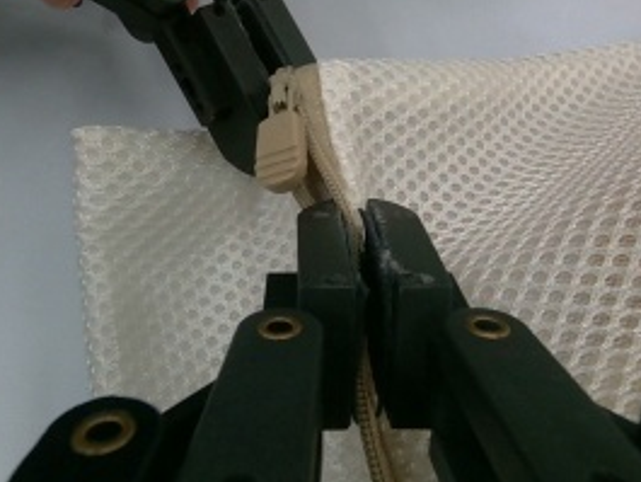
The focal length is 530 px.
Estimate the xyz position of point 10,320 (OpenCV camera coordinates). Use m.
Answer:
(-0.096, 0.025, 0.163)

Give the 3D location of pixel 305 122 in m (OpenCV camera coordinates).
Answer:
(-0.003, -0.023, 0.102)

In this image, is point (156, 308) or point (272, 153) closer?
point (272, 153)

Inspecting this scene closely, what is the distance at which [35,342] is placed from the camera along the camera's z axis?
15.8 centimetres

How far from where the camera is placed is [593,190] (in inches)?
5.09

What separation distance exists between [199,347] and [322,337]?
0.217 feet

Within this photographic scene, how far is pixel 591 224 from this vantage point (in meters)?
0.118

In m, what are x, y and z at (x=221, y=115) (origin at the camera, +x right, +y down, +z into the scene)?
(-0.024, -0.030, 0.127)

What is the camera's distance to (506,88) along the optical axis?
145mm

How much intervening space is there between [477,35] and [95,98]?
16.0 centimetres

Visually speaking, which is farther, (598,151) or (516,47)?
(516,47)

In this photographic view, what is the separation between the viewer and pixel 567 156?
14.6 centimetres

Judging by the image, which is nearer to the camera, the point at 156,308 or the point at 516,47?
the point at 156,308

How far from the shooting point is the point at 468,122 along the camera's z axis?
0.446ft

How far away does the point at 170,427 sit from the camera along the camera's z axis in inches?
2.29

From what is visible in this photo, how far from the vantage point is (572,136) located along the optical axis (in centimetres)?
15.2

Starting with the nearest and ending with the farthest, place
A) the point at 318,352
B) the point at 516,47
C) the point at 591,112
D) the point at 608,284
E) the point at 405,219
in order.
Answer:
the point at 318,352 < the point at 405,219 < the point at 608,284 < the point at 591,112 < the point at 516,47

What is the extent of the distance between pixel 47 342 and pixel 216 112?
0.090 m

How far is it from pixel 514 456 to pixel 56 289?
15.5cm

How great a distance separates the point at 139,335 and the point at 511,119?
0.370 feet

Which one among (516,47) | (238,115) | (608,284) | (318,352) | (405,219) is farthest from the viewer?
(516,47)

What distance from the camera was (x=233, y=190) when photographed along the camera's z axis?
0.406ft
